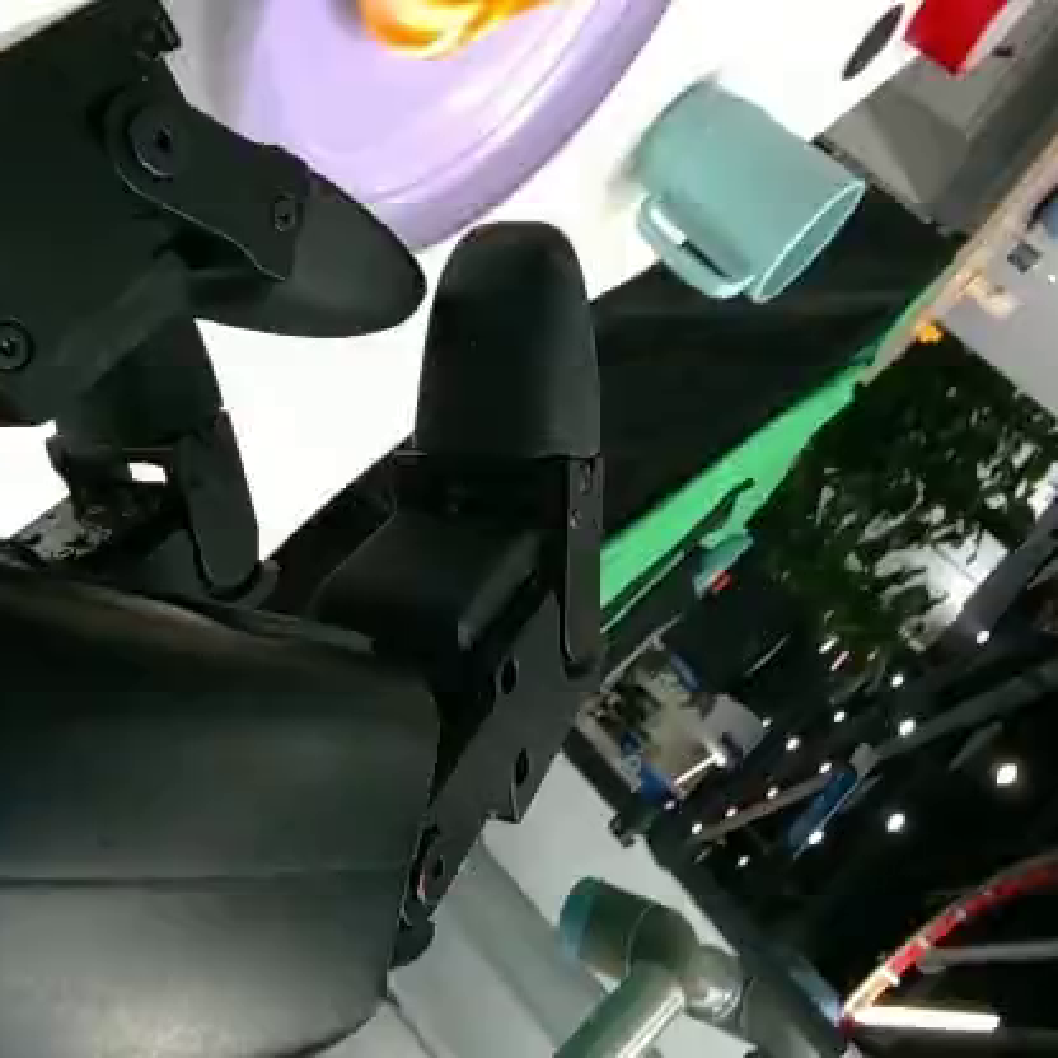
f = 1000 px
the mug @ (748, 199) distance from viewpoint (cm)	47.5
the mug @ (748, 199) - width (cm)	10.9
